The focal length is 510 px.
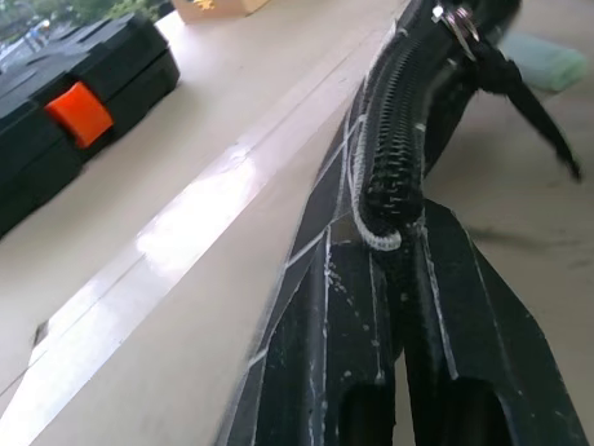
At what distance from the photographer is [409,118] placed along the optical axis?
0.280 ft

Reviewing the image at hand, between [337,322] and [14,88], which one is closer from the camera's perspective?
[337,322]

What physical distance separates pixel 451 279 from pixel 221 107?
0.31 metres

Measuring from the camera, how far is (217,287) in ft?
0.72

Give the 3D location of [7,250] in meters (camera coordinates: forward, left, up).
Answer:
(0.317, 0.173, -0.016)

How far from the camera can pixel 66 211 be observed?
32.8 centimetres

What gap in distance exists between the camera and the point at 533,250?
168 millimetres

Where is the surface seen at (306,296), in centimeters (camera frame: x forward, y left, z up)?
(7.0, -0.1, -1.0)

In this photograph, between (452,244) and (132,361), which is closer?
(452,244)

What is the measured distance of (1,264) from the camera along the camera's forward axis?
1.007 feet

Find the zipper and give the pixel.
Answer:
(381,162)

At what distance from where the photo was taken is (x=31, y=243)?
313 mm

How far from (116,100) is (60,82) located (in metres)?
0.04

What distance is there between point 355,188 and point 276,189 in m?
0.18

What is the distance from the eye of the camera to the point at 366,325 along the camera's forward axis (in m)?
0.06

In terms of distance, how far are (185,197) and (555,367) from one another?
24.5 cm

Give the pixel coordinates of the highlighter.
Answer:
[548, 62]

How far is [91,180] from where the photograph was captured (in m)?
0.35

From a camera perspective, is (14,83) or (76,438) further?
(14,83)
